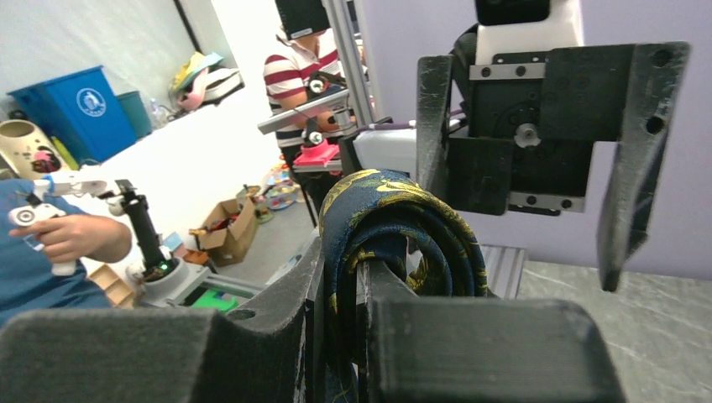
What's farther from the viewpoint: point (316, 185) or point (269, 184)? Point (269, 184)
Quick one: depth of point (650, 178)? 0.5 feet
Next: depth of point (40, 39) minus depth of point (688, 312). 6.6 feet
Camera-to-point (675, 65) range? 0.6 feet
what's the real distance point (269, 184) to point (675, 65) 13.5 feet
Let me check the distance from point (650, 178) to point (316, 185). 4.6 feet
Not the pixel distance, the real one: how far is point (40, 39) from point (688, 312)? 12.3 feet
the depth at point (79, 104)? 9.0 feet
